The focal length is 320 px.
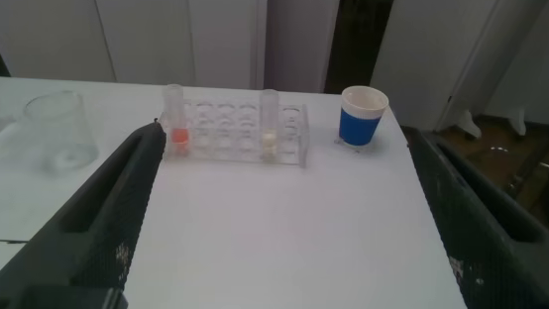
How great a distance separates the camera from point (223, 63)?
128.5 centimetres

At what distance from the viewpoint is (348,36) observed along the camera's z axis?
8.910 ft

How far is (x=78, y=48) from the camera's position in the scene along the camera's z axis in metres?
1.346

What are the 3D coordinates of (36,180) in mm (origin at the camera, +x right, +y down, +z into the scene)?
(-370, 41, 480)

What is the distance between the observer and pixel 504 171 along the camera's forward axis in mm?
1567

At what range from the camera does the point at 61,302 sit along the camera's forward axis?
59 mm

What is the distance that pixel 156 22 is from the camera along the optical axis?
4.331 ft

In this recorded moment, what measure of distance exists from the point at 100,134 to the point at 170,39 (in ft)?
3.038

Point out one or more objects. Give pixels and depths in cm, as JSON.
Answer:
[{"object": "cream-white-bottomed tube", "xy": [270, 123], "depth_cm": 51.0}]

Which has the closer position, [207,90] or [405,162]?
[405,162]

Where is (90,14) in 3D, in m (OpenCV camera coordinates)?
(-0.771, -0.589, 1.300)

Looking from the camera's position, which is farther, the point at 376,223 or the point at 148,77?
the point at 148,77

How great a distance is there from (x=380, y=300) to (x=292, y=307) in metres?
0.101

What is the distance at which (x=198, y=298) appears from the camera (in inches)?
14.20

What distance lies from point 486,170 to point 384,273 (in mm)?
1461

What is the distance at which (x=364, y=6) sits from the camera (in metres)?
2.577

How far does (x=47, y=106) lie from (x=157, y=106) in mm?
212

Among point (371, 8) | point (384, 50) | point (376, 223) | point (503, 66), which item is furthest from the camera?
point (371, 8)
